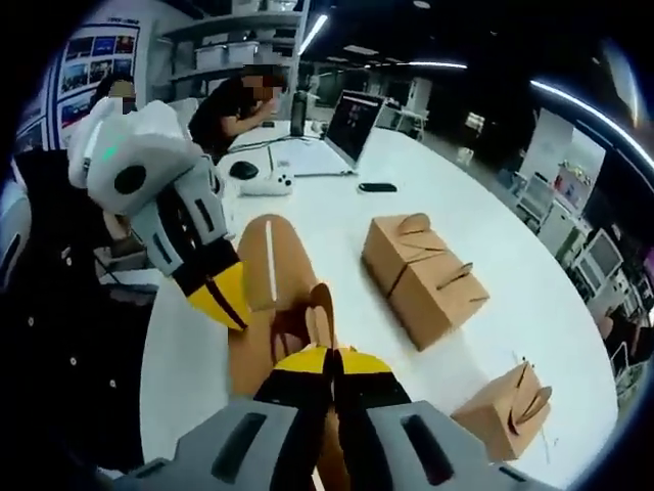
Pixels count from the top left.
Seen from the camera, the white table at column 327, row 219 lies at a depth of 45.2cm.
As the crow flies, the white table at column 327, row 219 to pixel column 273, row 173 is 18.3cm.
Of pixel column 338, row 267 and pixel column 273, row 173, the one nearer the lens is pixel column 338, row 267.
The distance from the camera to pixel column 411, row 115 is 449.8cm.
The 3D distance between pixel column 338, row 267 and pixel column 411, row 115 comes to 571.2cm.
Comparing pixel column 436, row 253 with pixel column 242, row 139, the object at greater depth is pixel column 242, row 139.
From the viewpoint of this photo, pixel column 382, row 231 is 30.6cm away.
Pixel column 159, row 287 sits 26.7cm from the camera.
